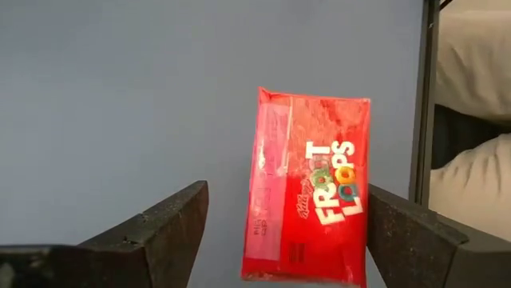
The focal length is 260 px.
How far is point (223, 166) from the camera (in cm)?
22.7
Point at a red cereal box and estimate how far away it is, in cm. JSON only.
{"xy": [307, 198], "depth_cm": 9.4}
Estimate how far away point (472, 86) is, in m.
0.339
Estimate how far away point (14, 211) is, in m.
0.197
